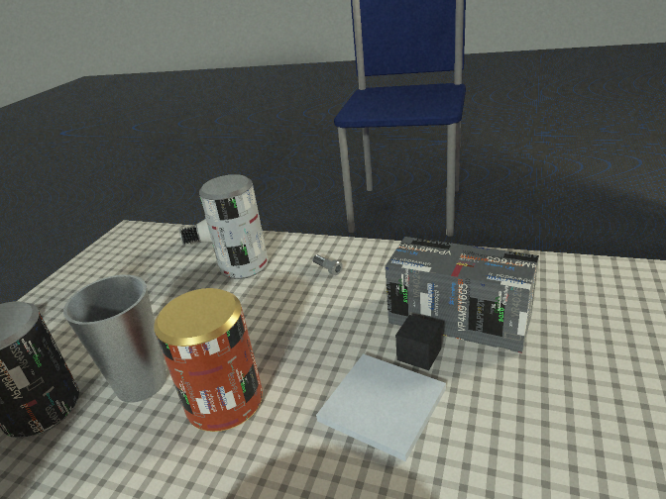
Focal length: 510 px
Can you tell how far the can at x=15, y=368 is from the camera? (Unit: cm) Format: JSON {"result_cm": 42.4}
Does the gap between the lens and the cube at x=418, y=342 exceed 29 centimeters? Format: JSON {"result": true}
Which is the more distant of the spot at x=457, y=291 and the bolt at x=327, y=264? Format: JSON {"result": "bolt at x=327, y=264"}
How long would a straight line from the bolt at x=327, y=264 to the spot at x=604, y=265 be? (Unit: cm) Format: JSON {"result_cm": 32.1}
Which is at a greater distance from the camera, the spot at x=124, y=351 or the spot at x=237, y=223? Format: JSON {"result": "spot at x=237, y=223"}
depth check: the spot at x=238, y=293 vs the spot at x=366, y=374, which is farther
Format: JSON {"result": "spot at x=238, y=293"}
Give me the depth of the cup at x=120, y=335. (Unit: cm) Format: JSON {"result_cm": 43.8}
